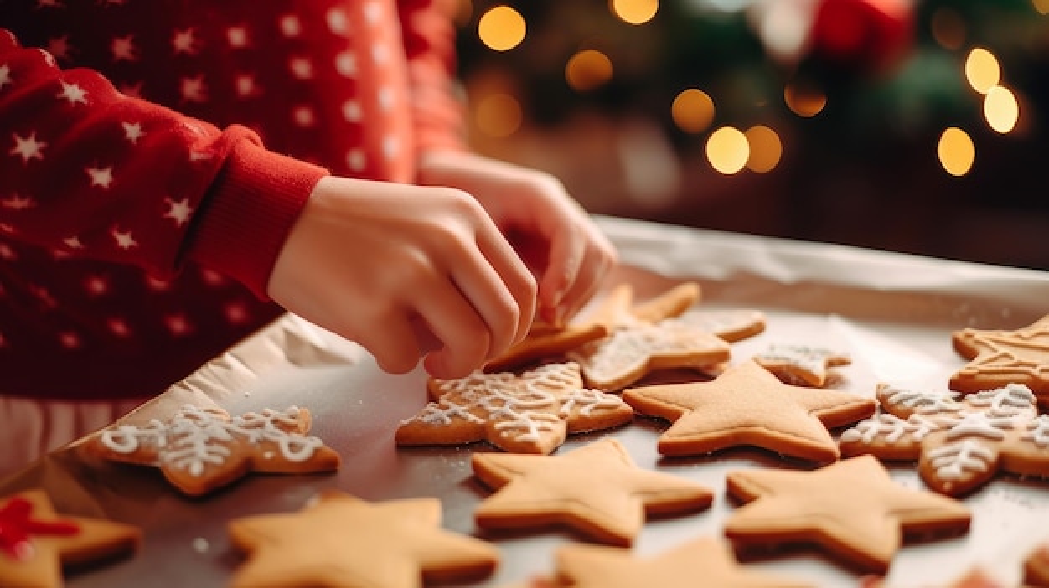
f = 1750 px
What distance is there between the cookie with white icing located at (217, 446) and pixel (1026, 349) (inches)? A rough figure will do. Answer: 11 in
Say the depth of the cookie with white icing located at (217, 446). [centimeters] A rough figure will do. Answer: 55 cm
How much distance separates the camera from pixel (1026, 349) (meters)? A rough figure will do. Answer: 0.62 m
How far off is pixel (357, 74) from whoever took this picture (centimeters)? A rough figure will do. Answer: 69 cm
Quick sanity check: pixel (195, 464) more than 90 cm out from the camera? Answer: No
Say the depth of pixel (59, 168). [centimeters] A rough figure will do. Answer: 56 cm
